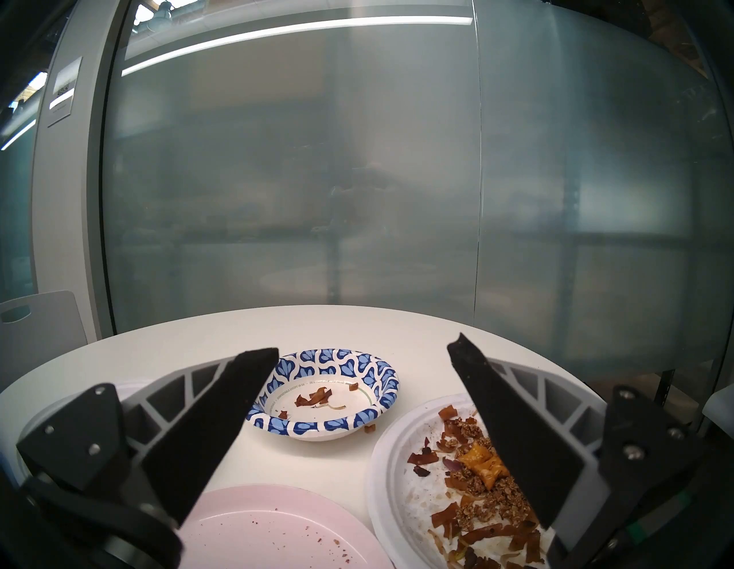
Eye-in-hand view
The depth of the pink plate at (x=278, y=528) is 17.3 cm.
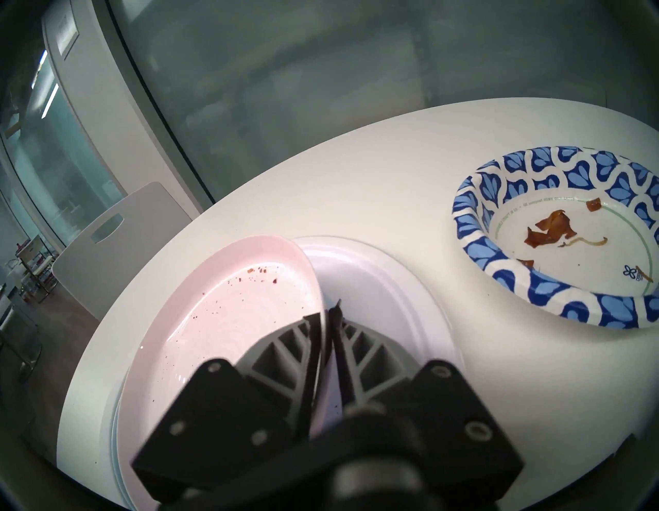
The depth of the surface at (x=415, y=152) is 35.9 cm.
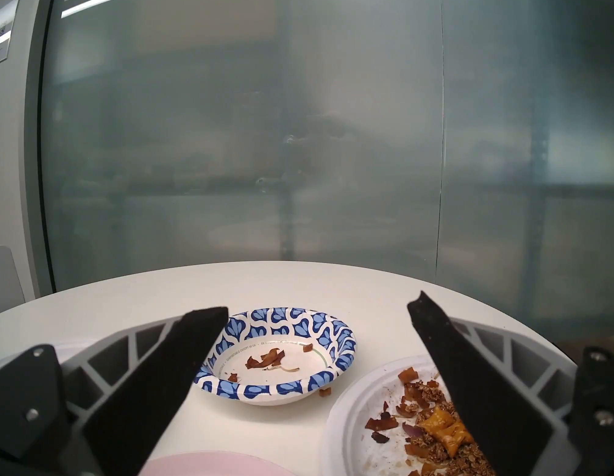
The depth of the surface at (x=140, y=312) is 48.6 cm.
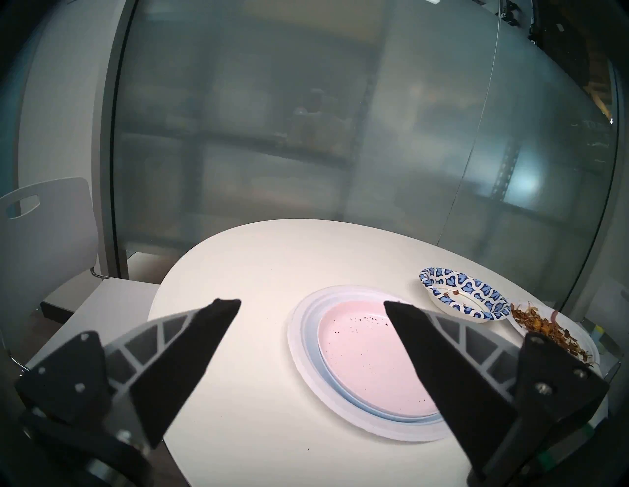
The depth of the pale blue plate at (x=325, y=374) is 24.1 cm.
